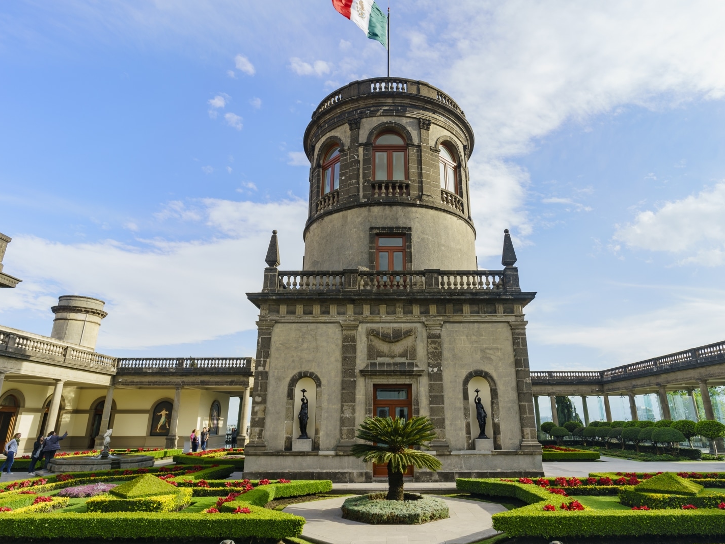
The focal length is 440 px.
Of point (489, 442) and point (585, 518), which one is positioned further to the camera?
point (489, 442)

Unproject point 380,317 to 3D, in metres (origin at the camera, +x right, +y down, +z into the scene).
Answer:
(0.90, 1.98, 19.48)

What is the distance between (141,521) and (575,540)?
9.79m

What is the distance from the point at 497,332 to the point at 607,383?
27712mm

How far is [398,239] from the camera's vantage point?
2222cm

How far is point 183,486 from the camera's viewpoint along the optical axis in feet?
50.0

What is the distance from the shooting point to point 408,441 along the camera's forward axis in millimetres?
13214

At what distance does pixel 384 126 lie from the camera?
2359 centimetres

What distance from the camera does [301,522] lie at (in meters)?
10.0

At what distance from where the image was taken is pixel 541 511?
1003 cm

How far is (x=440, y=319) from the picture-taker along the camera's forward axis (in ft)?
63.0

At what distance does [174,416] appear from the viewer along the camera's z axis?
3474cm

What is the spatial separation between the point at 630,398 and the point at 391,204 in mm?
31199

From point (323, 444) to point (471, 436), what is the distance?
6197 mm

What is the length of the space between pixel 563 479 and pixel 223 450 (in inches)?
1081

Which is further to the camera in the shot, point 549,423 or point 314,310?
point 549,423

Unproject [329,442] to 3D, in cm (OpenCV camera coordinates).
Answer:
(-127, 707, 1842)

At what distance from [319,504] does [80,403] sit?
3303cm

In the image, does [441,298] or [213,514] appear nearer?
[213,514]

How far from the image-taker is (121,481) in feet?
61.7

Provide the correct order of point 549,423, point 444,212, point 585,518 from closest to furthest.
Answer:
point 585,518 < point 444,212 < point 549,423

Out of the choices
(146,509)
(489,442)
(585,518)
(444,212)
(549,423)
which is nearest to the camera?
(585,518)

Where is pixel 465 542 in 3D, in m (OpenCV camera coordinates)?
(2.40, 6.17, 9.87)
